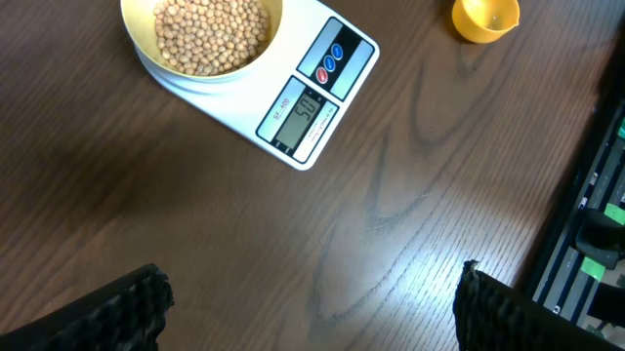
Vertical direction from the gripper's centerline to the yellow scoop located at (484, 19) in wrist view:
up
offset from gripper axis to the scale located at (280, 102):
left 3.2 centimetres / up 0.2 centimetres
sideways offset of the yellow scoop located at (484, 19) from fingertips:
right 18.2 centimetres
camera depth of the yellow scoop located at (484, 19):
33.8 centimetres
